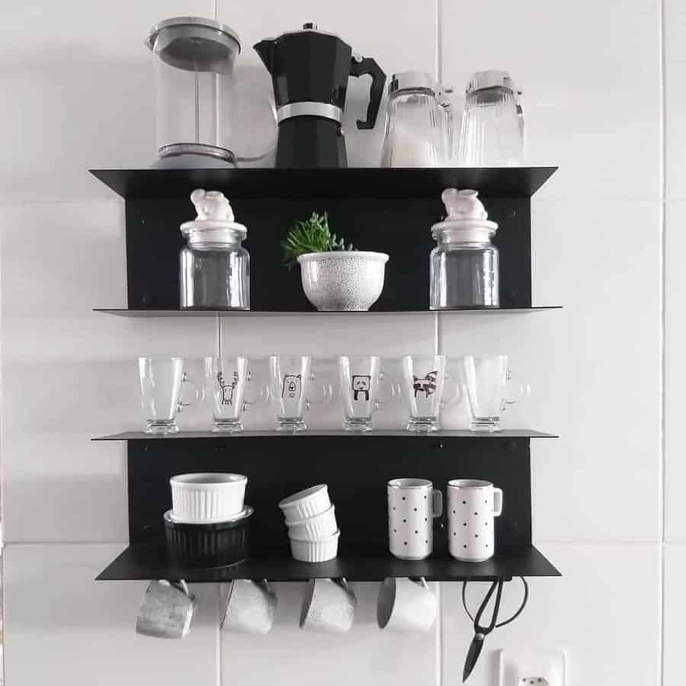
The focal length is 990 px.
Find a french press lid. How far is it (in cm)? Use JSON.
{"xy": [195, 44], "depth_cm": 149.2}
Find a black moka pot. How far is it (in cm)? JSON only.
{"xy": [315, 95], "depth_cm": 148.7}
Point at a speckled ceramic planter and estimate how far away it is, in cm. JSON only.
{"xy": [343, 279], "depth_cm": 146.8}
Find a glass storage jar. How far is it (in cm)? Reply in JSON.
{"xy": [464, 255], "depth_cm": 150.0}
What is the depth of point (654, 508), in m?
1.593
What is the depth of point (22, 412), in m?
1.586
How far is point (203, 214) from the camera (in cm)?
148.4
